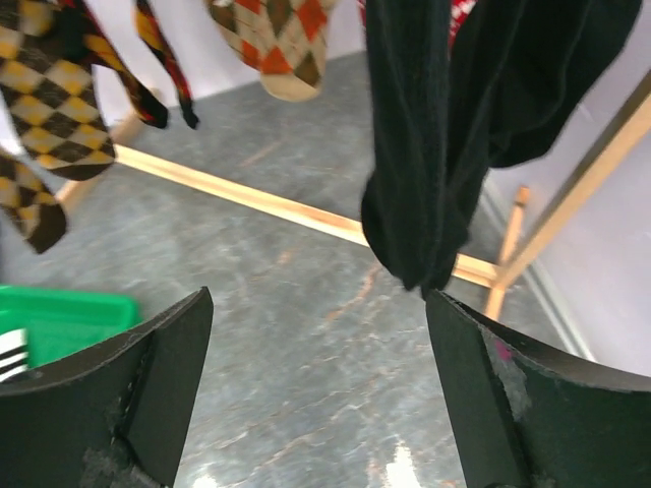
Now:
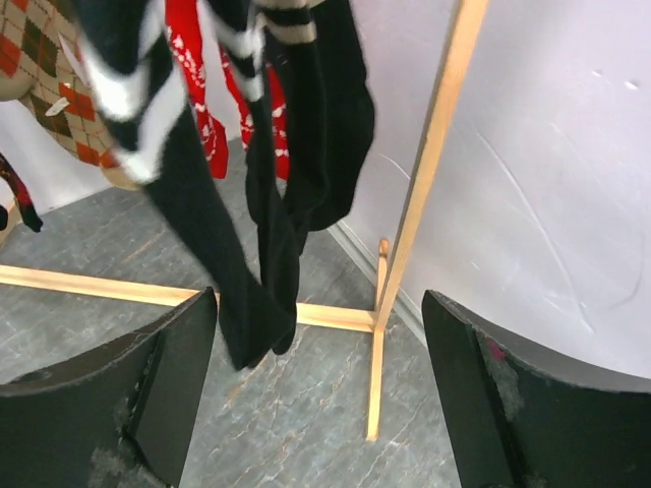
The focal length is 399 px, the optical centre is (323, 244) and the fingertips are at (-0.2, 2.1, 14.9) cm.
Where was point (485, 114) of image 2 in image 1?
out of view
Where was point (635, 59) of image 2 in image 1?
out of view
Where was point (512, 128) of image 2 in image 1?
out of view
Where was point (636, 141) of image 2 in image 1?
out of view
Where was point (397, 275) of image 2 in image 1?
[550, 231]
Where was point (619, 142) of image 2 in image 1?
out of view
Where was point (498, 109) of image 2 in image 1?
out of view
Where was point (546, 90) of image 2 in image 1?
out of view
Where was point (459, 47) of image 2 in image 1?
out of view
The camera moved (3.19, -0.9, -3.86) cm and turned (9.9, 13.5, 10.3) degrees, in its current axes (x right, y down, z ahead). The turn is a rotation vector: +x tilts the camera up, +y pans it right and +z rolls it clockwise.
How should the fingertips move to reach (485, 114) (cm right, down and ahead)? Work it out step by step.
Match in image 1: out of view, so can't triangulate
Depth by eye ~ 33.5 cm
Right of the camera ~ 13.7 cm
Down from the camera ~ -11.1 cm
Offset = (right, down, depth) - fingertips = (13.7, -11.1, 33.5) - (-0.2, 2.1, 14.9) = (13.9, -13.2, 18.6) cm
Between the fingers? no
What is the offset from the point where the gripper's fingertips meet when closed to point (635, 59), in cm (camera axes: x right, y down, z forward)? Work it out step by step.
Match in image 1: out of view, so can't triangulate
Depth by eye ~ 23.0 cm
Right of the camera ~ 18.2 cm
Down from the camera ~ -10.8 cm
Offset = (right, down, depth) - fingertips = (18.2, -10.8, 23.0) - (-0.2, 2.1, 14.9) = (18.4, -12.9, 8.1) cm
Between the fingers? no
